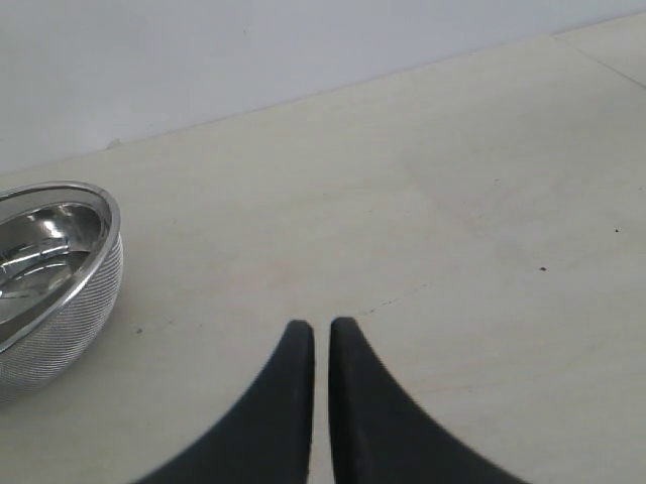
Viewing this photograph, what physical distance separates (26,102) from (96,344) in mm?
382

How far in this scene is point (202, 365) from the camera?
0.336m

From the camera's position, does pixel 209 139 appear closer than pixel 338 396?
No

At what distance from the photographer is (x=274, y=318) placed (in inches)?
14.05

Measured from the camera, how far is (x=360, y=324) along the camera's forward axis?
0.334 metres

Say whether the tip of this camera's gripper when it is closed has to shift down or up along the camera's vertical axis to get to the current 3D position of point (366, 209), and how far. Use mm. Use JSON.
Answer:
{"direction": "up", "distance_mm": 43}

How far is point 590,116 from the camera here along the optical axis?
18.91 inches

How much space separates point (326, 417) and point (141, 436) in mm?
238

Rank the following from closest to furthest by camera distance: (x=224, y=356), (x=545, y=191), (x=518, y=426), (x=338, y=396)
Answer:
(x=338, y=396), (x=518, y=426), (x=224, y=356), (x=545, y=191)

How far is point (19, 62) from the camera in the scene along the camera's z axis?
1.893 ft

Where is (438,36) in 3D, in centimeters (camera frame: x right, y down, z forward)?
(14.8, -23.5, 63.4)

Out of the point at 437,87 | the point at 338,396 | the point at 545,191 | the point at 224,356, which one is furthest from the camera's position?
the point at 437,87

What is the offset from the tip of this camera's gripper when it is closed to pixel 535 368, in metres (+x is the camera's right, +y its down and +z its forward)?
(0.121, 0.051, 0.163)

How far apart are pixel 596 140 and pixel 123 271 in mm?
434

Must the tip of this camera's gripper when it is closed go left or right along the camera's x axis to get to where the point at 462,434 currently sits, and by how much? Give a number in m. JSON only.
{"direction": "right", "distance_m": 0.074}

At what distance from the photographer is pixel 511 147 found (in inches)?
18.37

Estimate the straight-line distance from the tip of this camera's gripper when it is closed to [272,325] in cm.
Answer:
23.7

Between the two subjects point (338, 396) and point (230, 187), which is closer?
point (338, 396)

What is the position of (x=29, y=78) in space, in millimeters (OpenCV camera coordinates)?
(-343, -170, 590)

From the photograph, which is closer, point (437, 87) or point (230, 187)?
point (230, 187)

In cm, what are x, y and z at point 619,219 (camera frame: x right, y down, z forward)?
(21.5, -0.2, 36.3)

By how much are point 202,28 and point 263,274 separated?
33.9 centimetres

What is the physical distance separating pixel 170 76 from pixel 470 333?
18.90 inches

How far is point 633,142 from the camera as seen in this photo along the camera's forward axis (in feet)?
1.419

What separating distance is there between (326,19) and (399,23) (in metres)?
0.091

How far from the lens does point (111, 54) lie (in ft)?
1.924

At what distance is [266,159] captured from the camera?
550 mm
